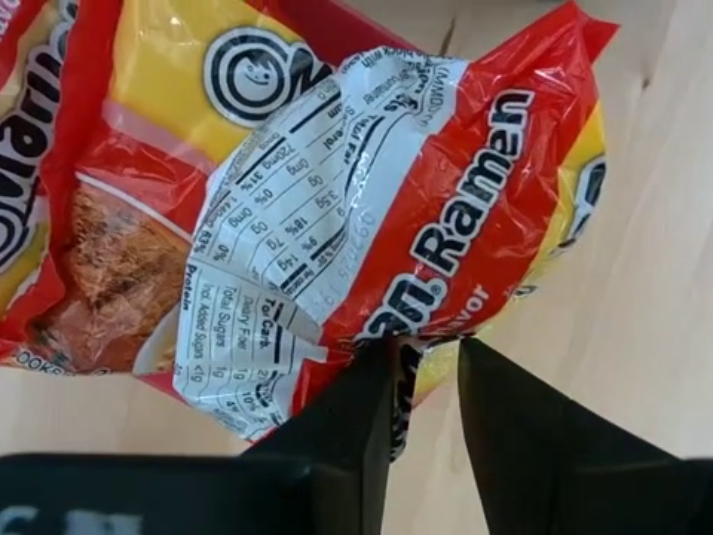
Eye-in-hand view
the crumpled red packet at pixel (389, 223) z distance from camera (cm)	8.8
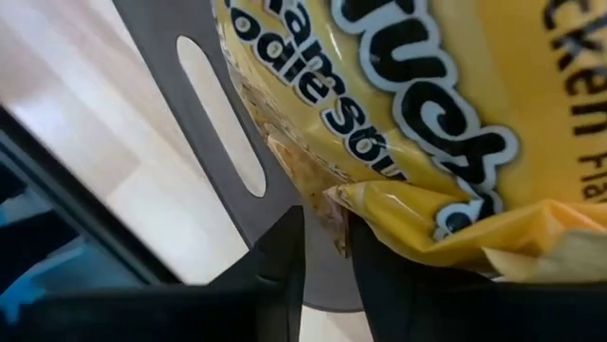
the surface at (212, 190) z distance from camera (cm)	18.4
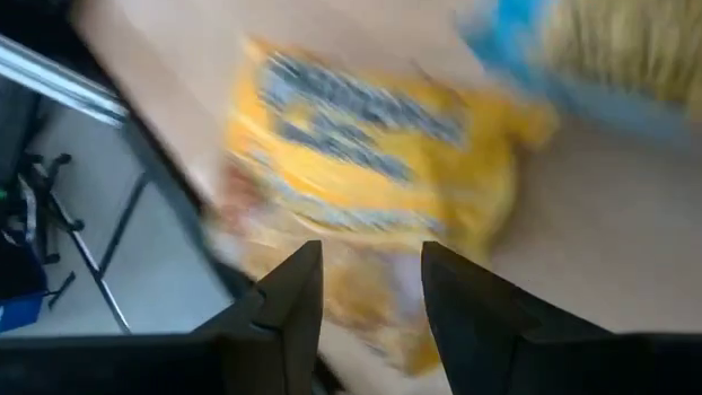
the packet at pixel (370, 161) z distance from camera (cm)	13.9
